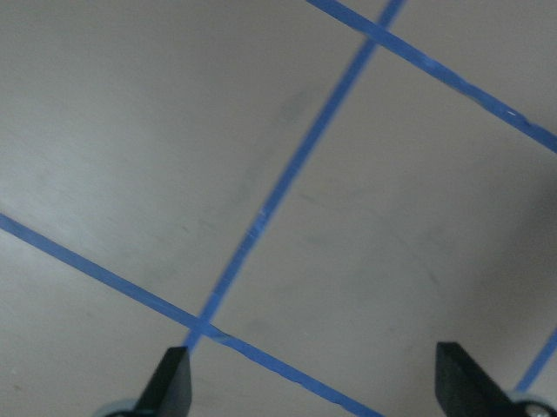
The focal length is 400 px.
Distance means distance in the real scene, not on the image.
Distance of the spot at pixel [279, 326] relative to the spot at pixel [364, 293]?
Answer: 6.6 cm.
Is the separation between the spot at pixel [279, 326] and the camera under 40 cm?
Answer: Yep.
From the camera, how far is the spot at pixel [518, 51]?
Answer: 27.3 cm.
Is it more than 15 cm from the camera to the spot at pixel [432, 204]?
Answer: Yep.
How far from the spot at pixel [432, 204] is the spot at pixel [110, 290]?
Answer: 23.8 cm.
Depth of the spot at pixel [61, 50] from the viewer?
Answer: 26.9 cm.
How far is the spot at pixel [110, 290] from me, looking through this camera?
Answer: 29.1 cm.
